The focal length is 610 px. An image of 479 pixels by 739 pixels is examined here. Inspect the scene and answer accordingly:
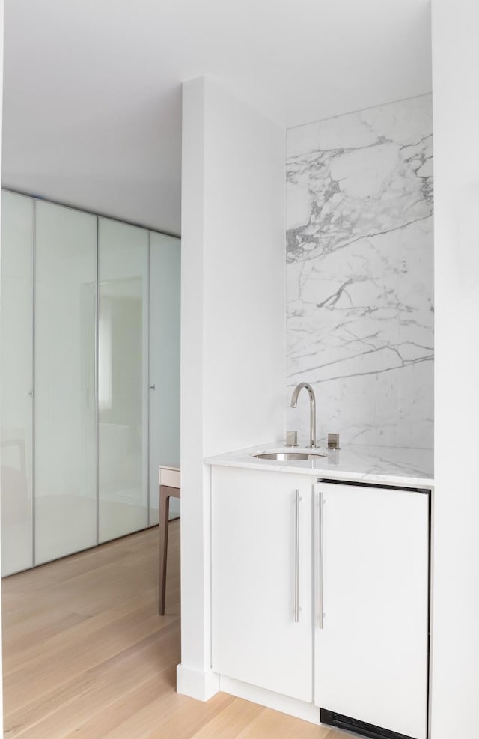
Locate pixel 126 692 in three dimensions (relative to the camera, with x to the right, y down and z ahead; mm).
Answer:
(-457, 1301, 2447)

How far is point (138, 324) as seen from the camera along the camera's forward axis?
4824 millimetres

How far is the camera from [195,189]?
245cm

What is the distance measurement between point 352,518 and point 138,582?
201cm

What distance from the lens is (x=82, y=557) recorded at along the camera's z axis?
13.9ft

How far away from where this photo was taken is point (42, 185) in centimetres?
384

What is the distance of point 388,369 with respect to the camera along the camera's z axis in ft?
8.99

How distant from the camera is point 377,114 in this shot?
2.76 meters

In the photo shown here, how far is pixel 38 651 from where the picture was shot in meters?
2.82

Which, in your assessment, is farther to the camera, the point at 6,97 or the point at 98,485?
the point at 98,485

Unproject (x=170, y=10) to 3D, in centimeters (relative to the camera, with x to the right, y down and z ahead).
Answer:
(-23, -119, 201)

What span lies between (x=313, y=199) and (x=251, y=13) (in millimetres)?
1033

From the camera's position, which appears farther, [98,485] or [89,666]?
[98,485]

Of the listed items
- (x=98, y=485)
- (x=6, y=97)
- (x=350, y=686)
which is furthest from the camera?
(x=98, y=485)

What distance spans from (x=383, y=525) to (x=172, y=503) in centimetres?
347

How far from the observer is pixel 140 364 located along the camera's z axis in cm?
485

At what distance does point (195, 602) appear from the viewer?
8.03 ft

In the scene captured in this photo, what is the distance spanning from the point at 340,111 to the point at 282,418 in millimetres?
1464

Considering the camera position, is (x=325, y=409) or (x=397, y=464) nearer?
(x=397, y=464)

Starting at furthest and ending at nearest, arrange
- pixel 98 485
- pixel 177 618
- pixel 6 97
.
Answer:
1. pixel 98 485
2. pixel 177 618
3. pixel 6 97

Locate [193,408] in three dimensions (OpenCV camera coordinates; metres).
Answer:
(-0.19, 0.16, 2.44)

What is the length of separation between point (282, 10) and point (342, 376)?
153 cm

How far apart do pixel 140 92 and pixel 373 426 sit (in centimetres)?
179
